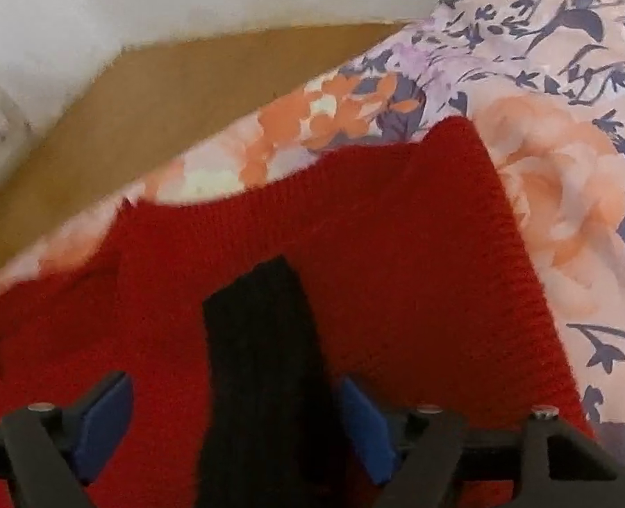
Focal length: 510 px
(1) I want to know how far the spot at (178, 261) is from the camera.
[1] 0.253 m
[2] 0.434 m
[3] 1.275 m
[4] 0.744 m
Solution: [1]
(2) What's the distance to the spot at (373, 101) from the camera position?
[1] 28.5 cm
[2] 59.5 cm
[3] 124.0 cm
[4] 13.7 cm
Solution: [1]
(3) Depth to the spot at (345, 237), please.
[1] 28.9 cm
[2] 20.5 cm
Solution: [2]
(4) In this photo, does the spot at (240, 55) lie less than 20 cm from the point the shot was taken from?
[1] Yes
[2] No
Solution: [2]
